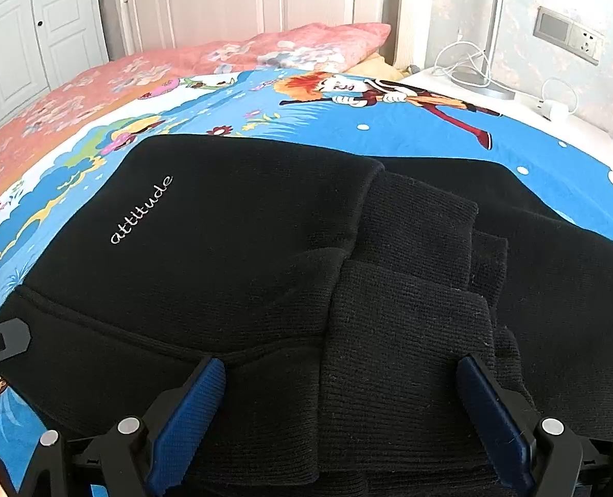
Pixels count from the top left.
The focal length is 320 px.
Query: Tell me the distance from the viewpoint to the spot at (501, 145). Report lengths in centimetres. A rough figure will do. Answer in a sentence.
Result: The spot at (501, 145) sits about 29 centimetres away.
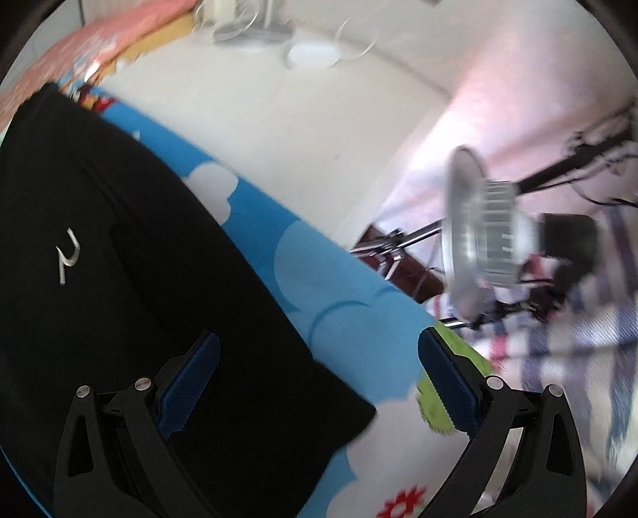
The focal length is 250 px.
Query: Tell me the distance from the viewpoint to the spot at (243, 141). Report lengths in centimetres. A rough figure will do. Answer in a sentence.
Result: The spot at (243, 141) sits about 20 centimetres away.
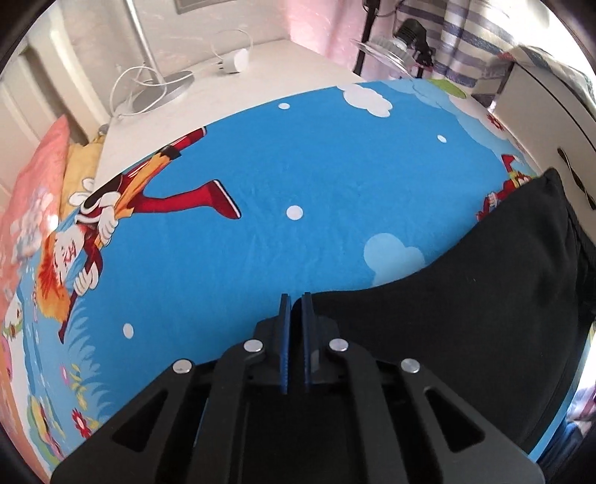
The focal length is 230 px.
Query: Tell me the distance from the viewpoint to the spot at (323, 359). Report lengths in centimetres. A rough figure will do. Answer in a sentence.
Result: The spot at (323, 359) sits about 7 centimetres away.
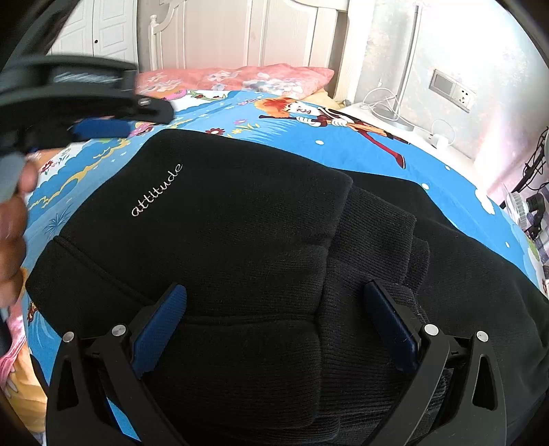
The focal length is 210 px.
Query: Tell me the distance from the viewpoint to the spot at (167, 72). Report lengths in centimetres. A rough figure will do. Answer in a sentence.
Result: The spot at (167, 72) sits about 86 centimetres away.
